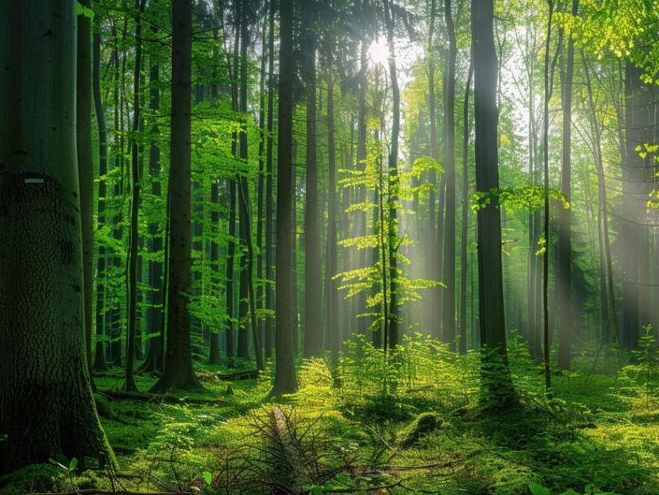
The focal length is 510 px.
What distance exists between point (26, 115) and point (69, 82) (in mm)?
510

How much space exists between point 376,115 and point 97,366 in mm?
12078

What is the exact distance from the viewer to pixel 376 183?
11784 millimetres

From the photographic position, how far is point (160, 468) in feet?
14.7

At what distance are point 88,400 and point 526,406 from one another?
19.6ft

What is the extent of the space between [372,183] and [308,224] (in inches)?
152

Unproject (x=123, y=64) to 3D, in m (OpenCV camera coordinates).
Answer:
(-6.26, -5.62, 16.42)

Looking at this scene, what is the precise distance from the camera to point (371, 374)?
28.2 ft

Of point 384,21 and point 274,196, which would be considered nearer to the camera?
point 384,21

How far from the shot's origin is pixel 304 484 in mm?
4057

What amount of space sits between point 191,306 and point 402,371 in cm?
772

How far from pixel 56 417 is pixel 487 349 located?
245 inches

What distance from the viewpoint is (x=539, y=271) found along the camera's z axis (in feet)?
97.6

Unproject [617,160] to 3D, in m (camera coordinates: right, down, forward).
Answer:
(13.47, -4.07, 23.13)

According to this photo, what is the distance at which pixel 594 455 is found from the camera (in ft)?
15.1

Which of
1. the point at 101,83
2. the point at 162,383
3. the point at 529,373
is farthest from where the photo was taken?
the point at 101,83

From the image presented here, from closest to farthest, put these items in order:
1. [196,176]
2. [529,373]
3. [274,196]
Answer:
[529,373] → [196,176] → [274,196]

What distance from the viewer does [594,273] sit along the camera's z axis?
94.6ft

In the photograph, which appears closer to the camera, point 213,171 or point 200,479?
point 200,479

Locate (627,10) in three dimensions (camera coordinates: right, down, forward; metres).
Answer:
(4.86, -3.85, 8.08)

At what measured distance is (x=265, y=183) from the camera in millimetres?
28268

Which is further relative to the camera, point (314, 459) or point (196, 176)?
point (196, 176)

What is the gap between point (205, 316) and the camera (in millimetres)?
14786
